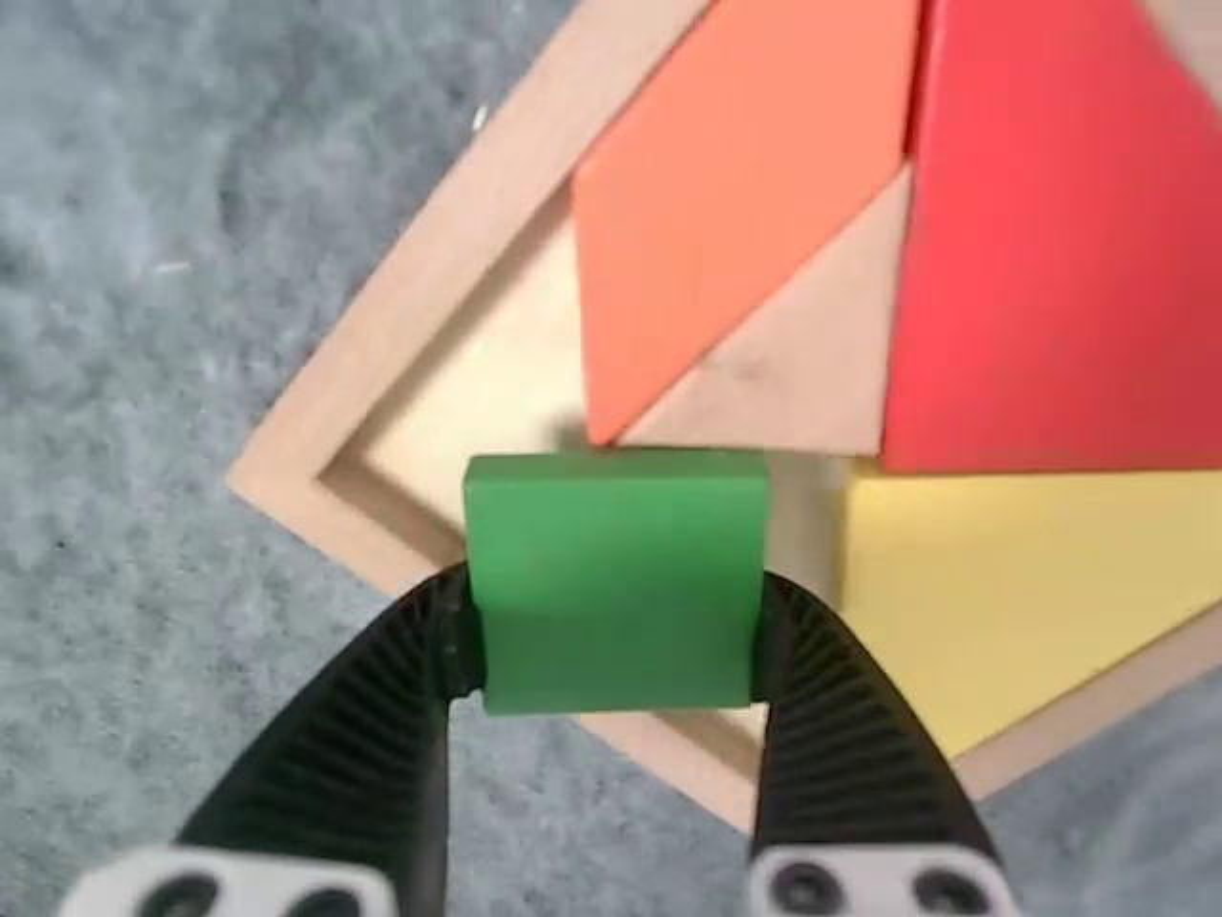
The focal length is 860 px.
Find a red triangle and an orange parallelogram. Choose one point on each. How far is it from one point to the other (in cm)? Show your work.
Red triangle: pixel (1060, 228), depth ≈ 9.6 cm
Orange parallelogram: pixel (736, 180), depth ≈ 9.5 cm
Offset across the image ≈ 3.6 cm
Depth offset = 9.6 - 9.5 = 0.1 cm
Total distance = √(offset across the image² + depth offset²) = √(3.6² + 0.1²) = 3.6 cm
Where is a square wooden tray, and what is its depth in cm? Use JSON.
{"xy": [430, 287], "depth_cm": 10.5}
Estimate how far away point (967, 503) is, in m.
0.113
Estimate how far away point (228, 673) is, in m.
0.145
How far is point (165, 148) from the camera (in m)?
0.104
